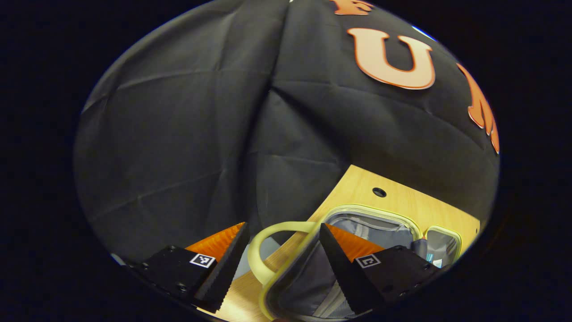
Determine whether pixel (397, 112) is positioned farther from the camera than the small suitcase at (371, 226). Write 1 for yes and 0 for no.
1
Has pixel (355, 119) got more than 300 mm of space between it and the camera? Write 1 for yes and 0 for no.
1
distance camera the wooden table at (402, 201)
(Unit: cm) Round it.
35 cm
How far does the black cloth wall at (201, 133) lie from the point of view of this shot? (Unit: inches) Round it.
16 in
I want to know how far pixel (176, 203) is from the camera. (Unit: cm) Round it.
39 cm
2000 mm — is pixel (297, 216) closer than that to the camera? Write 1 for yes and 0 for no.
1
